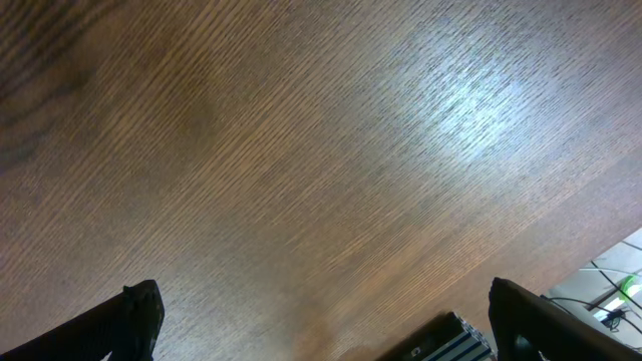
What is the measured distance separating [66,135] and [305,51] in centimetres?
13.2

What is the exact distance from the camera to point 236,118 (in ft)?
0.587

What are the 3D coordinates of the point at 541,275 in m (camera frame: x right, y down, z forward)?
(0.205, 0.088, 0.296)

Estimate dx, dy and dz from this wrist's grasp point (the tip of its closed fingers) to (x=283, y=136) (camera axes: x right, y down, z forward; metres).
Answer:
(-0.020, -0.059, 0.094)

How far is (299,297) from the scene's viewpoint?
0.839 feet

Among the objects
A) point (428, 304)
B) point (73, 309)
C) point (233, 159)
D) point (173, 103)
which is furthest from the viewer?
point (428, 304)

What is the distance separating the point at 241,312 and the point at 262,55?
19.1 cm

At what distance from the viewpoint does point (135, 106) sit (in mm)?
167

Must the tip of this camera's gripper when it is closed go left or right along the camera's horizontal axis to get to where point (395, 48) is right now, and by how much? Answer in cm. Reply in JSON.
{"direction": "right", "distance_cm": 4.2}

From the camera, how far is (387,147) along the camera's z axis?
0.203 m

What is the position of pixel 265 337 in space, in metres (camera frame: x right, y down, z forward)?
(-0.044, 0.133, 0.273)

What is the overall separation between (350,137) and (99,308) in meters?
0.150

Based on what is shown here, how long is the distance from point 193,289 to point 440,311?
21.6cm

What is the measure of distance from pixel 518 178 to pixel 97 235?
11.23 inches

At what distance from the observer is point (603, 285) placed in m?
0.326

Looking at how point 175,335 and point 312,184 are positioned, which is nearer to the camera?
point 312,184

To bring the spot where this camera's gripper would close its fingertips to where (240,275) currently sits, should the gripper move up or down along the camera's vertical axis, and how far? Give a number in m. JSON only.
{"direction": "down", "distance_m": 0.035}

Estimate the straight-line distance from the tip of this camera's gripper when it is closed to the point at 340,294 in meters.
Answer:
0.178

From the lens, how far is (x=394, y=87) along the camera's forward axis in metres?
0.185

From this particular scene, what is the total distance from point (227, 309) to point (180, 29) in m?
0.197

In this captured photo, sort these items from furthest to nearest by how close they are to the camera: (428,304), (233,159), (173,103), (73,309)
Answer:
1. (428,304)
2. (73,309)
3. (233,159)
4. (173,103)

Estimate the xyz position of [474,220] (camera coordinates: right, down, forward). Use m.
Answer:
(0.119, 0.031, 0.247)

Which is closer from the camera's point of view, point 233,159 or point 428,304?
point 233,159

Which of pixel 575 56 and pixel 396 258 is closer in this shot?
pixel 575 56

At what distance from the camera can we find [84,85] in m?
0.158

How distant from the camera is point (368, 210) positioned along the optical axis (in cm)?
22.5

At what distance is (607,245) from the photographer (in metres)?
0.290
